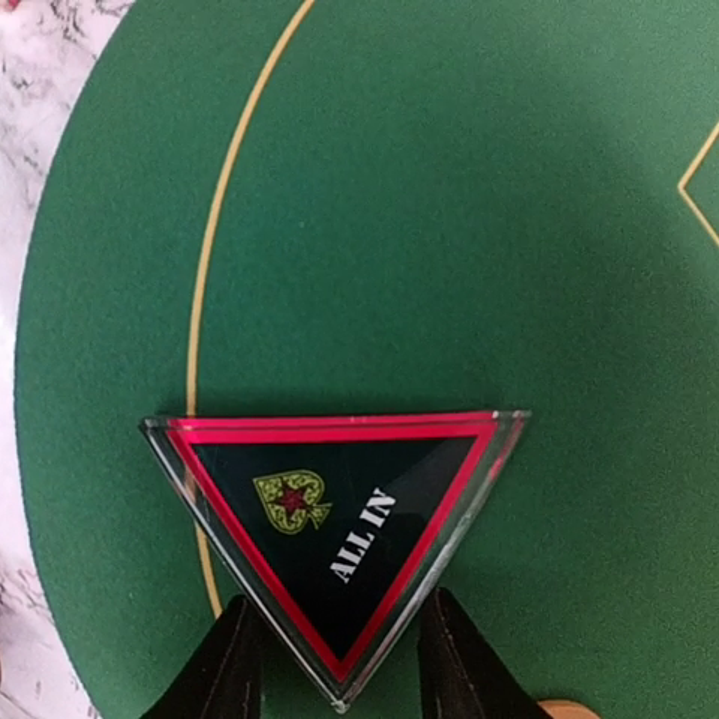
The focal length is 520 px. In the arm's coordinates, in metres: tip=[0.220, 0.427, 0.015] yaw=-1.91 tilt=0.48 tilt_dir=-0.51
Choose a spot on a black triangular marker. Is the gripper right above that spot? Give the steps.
Black triangular marker: pixel (336, 516)
Where the gripper would land: (341, 617)
Offset right in the image ≈ -0.002 m
Offset up in the image ≈ 0.023 m
Image right, in the arm's axes = (cos(yaw), sin(yaw)) = (cos(-1.91), sin(-1.91)) = (-0.333, -0.943)
Image up, in the arm's axes = (-sin(yaw), cos(yaw)) = (0.943, -0.333)
Move = offset right × image right + offset up × image up = -0.002 × (-0.333, -0.943) + 0.023 × (0.943, -0.333) = (0.022, -0.006) m
New position = tip + move = (0.220, 0.427) + (0.022, -0.006) = (0.242, 0.421) m
Distance to move = √(0.022² + (-0.006)²) = 0.023 m
Lined up (within 0.02 m)? 0.023 ≥ 0.02, so no
